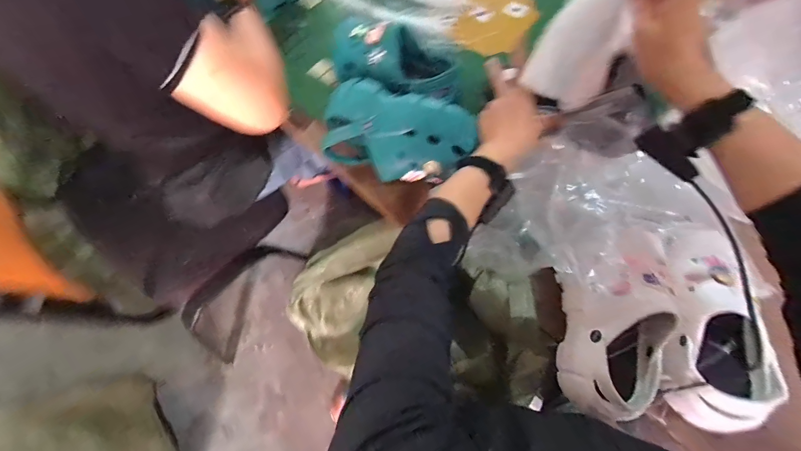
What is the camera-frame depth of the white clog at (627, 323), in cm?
47.7
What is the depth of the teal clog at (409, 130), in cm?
54.7
